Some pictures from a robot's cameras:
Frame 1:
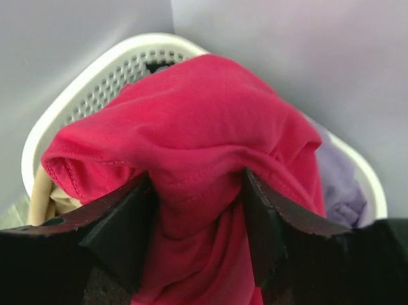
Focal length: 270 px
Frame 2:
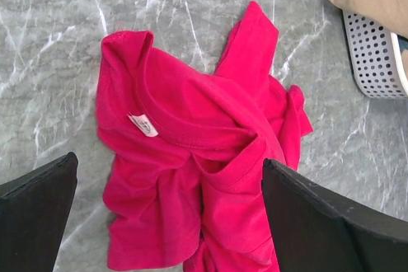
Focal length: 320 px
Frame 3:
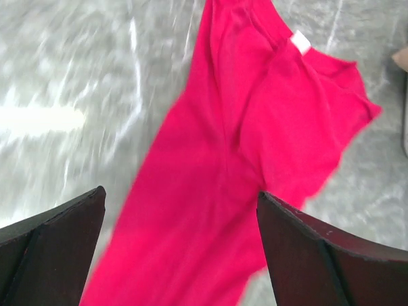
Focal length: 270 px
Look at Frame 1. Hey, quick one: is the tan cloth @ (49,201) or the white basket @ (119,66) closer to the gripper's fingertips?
the tan cloth
